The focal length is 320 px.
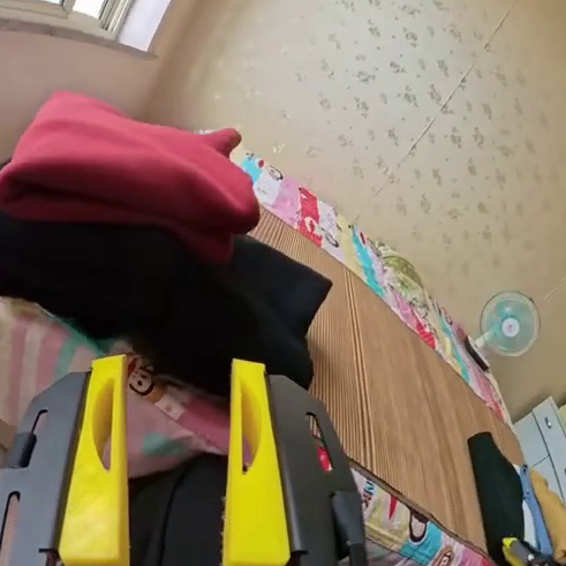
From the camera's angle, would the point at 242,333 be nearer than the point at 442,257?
Yes

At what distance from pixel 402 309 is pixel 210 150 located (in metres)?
1.549

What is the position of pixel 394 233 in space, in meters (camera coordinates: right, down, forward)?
(0.800, -0.371, 2.346)

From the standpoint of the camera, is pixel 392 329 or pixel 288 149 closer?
pixel 392 329

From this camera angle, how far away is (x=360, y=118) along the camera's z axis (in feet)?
6.754

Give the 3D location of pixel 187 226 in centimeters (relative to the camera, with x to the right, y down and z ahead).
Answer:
(-8.4, -5.4, 29.2)

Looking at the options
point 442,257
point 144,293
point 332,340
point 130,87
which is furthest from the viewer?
point 442,257

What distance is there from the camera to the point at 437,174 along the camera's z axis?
2.143 m

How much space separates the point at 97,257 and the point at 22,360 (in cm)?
21.6

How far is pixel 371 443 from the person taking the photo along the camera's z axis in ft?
2.205

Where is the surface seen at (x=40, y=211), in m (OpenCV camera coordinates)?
(-0.183, -0.069, 0.210)

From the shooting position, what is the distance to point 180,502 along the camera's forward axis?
0.342 meters

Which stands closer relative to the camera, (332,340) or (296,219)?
(332,340)

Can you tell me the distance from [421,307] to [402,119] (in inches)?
46.66

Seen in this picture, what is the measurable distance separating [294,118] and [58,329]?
2136 mm

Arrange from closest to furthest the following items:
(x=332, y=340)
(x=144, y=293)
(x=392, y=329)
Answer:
(x=144, y=293) < (x=332, y=340) < (x=392, y=329)

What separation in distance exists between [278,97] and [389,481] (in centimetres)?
216.7

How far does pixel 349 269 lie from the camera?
152.5cm

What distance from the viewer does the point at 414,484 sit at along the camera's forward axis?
667mm

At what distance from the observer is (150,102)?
6.800 ft

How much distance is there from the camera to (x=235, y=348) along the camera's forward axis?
370 millimetres

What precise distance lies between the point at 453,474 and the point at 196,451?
86.5cm

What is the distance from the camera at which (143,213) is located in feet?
0.861
